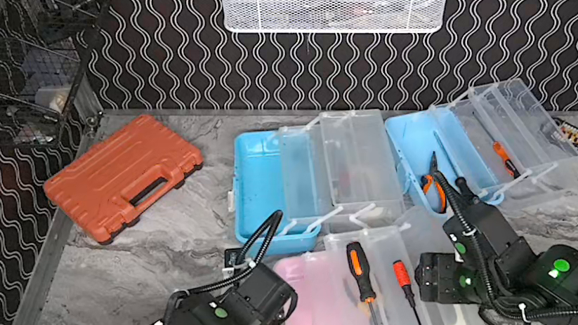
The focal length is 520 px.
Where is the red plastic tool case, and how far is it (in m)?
(107, 189), 1.028 m
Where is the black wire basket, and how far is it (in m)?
(24, 59), 0.922 m
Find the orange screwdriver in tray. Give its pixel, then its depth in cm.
(497, 147), 103.2 cm
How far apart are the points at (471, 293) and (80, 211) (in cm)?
72.7
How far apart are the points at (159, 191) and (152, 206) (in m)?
0.031
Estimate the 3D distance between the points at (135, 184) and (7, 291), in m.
0.289
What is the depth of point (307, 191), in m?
1.013
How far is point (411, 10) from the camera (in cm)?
90.2
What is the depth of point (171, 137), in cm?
111.2
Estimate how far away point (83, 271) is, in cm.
97.4
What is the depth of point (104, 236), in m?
0.986
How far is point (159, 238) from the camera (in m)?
1.020
